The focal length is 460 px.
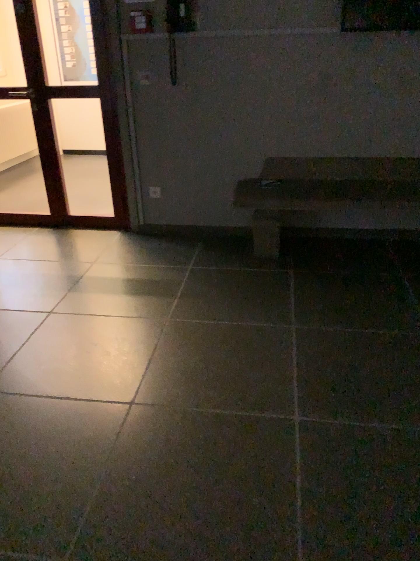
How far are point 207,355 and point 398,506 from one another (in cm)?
105

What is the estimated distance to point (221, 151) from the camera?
343cm

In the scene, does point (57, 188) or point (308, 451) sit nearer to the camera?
point (308, 451)

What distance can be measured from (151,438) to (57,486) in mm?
372

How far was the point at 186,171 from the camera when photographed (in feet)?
11.6

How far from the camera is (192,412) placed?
193cm

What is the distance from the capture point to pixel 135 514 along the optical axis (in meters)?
1.51

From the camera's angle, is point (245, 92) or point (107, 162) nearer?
point (245, 92)

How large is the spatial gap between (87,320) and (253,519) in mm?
1469

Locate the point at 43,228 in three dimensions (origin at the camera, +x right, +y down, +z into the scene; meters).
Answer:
(-1.41, -0.39, 3.94)

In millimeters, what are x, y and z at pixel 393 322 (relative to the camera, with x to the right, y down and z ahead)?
(987, 255, 2480)

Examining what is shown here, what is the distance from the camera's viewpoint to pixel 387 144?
3223 mm

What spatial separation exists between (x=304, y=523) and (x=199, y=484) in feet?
1.21

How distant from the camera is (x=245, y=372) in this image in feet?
7.05

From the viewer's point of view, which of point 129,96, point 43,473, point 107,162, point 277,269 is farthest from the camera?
point 107,162

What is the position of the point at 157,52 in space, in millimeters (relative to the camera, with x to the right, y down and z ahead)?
(-354, -1521, 3186)

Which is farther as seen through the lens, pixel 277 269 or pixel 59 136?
pixel 59 136

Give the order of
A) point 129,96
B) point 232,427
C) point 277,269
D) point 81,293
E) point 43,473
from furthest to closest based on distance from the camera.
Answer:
point 129,96 → point 277,269 → point 81,293 → point 232,427 → point 43,473

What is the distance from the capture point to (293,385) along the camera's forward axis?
2.05 meters

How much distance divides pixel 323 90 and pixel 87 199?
2040 millimetres

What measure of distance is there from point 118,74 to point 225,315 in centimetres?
194

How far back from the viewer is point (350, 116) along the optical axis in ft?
10.4

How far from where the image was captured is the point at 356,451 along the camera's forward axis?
1.71 meters
